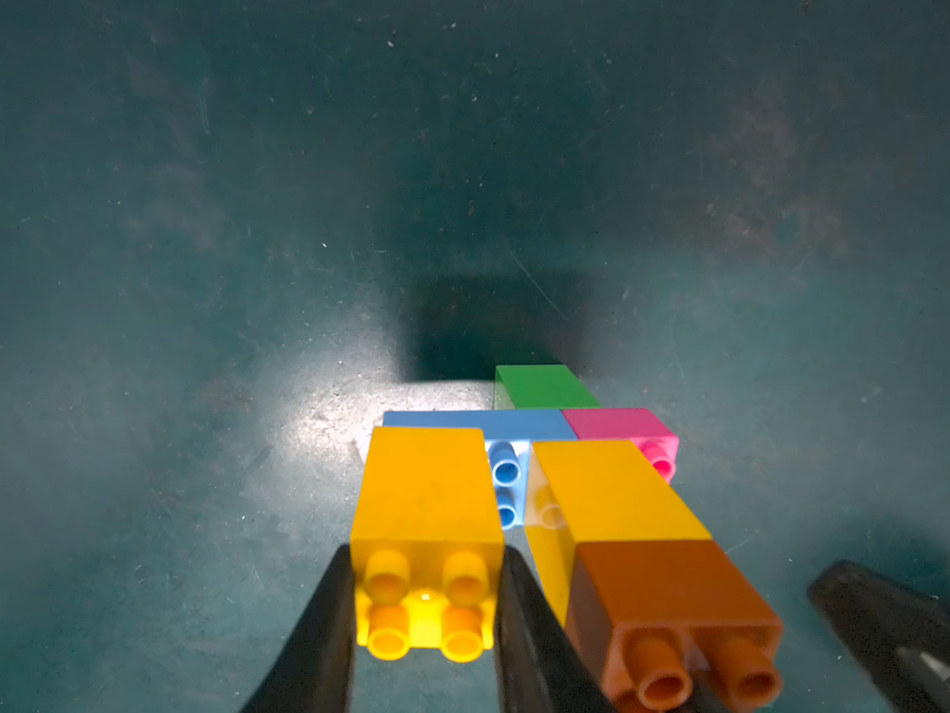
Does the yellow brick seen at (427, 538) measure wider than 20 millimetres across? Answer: Yes
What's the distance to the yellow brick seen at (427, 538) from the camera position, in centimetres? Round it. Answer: 8 centimetres
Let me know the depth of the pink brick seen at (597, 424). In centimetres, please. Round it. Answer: 12 centimetres
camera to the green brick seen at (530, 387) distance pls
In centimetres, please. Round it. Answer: 15 centimetres
